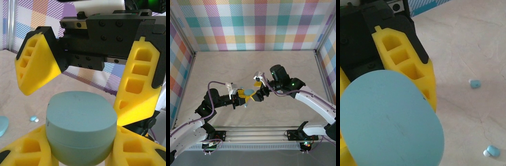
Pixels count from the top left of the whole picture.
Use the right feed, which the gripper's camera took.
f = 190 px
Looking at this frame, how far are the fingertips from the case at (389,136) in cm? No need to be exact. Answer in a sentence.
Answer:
The gap between the jaw tips and the case at (389,136) is about 3 centimeters.
